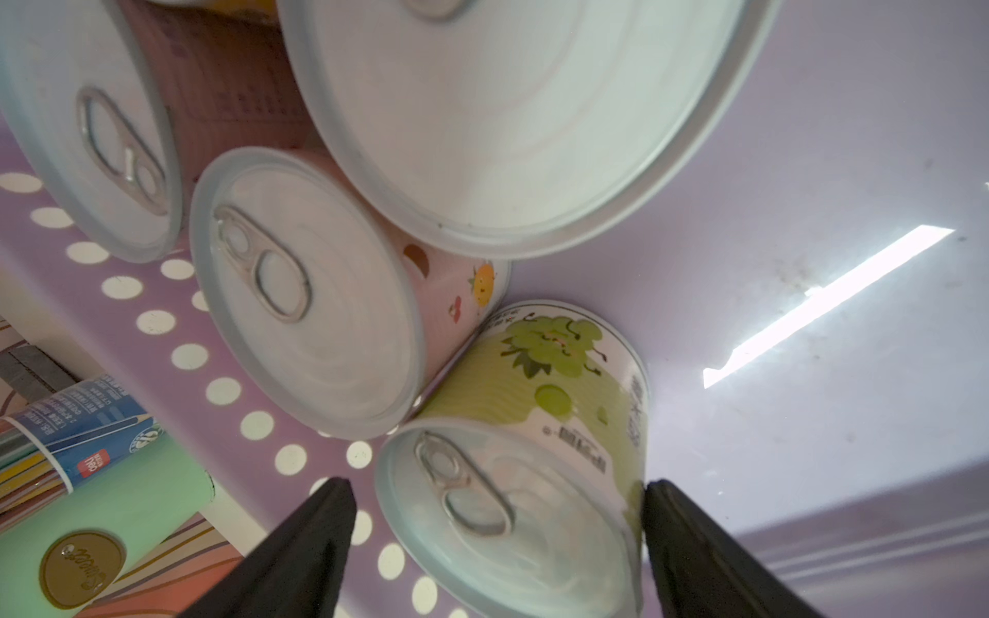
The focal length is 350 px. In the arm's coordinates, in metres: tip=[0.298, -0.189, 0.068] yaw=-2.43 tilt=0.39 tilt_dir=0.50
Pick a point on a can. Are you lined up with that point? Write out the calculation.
Can: at (510, 475)
Going straight down, the gripper lands at: (496, 498)
Gap right in the image ≈ 0.006 m
Gap up in the image ≈ 0.017 m
Image right, in the arm's axes = (cos(yaw), sin(yaw)) = (cos(-2.43), sin(-2.43)) = (-0.757, -0.653)
Image up, in the arm's axes = (-sin(yaw), cos(yaw)) = (0.653, -0.757)
Move = gap right × image right + gap up × image up = 0.006 × (-0.757, -0.653) + 0.017 × (0.653, -0.757) = (0.007, -0.017) m
New position = tip + move = (0.298, -0.189) + (0.007, -0.017) = (0.305, -0.206) m
Distance to move = √(0.007² + (-0.017)²) = 0.018 m
Lined up (within 0.02 m)? 0.018 < 0.02, so yes
